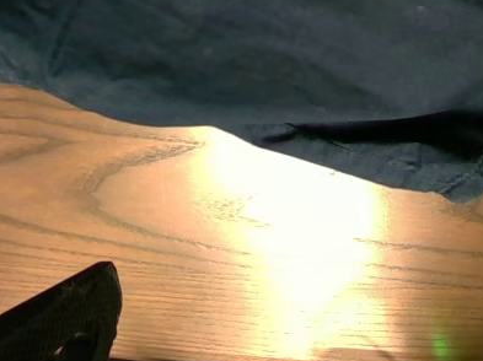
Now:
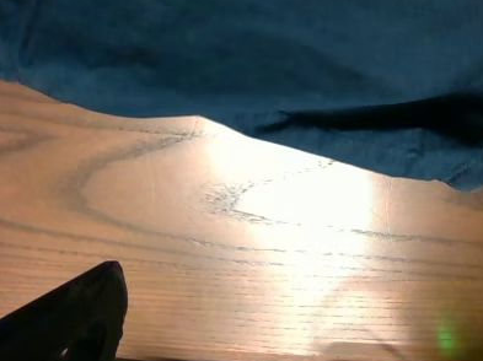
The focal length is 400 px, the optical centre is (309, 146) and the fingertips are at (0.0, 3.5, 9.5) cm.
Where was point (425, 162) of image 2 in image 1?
[422, 174]
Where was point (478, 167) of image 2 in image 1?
[471, 180]
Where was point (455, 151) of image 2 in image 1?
[450, 164]
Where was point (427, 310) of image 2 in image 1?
[422, 317]
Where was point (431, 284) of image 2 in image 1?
[427, 292]
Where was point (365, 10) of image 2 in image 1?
[369, 32]
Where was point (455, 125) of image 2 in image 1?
[451, 140]
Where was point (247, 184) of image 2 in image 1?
[254, 192]
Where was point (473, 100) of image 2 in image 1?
[469, 116]
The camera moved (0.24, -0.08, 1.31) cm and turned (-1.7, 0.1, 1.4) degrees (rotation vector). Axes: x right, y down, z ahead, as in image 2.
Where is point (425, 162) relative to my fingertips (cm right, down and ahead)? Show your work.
Same point in image 1: (422, 174)
Lens distortion: small
Corrected for the turn = (422, 174) rotated by (1.7, -0.1, -1.4) degrees = (422, 159)
Shift in x = 422 - 425 = -3 px, too small to triangulate
Depth by eye ≈ 20.4 cm
Right of the camera = (x - centre x) × depth / focal length = (425 - 309) × 20.4 / 400 = 5.9 cm
Down from the camera = (y - centre y) × depth / focal length = (162 - 146) × 20.4 / 400 = 0.8 cm
From the fingertips = (right, down, depth) - fingertips = (5.9, 0.8, 20.4) - (0.0, 3.5, 9.5) = (5.9, -2.7, 10.9) cm
Would the fingertips close on that exact spot? no
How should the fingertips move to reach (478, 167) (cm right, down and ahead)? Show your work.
Same point in image 1: (471, 180)
Lens distortion: small
Corrected for the turn = (471, 180) rotated by (1.7, -0.1, -1.4) degrees = (471, 164)
Shift in x = 471 - 478 = -7 px, too small to triangulate
Depth by eye ≈ 20.3 cm
Right of the camera = (x - centre x) × depth / focal length = (478 - 309) × 20.3 / 400 = 8.6 cm
Down from the camera = (y - centre y) × depth / focal length = (167 - 146) × 20.3 / 400 = 1.1 cm
From the fingertips = (right, down, depth) - fingertips = (8.6, 1.1, 20.3) - (0.0, 3.5, 9.5) = (8.6, -2.4, 10.8) cm
Would the fingertips close on that exact spot? no
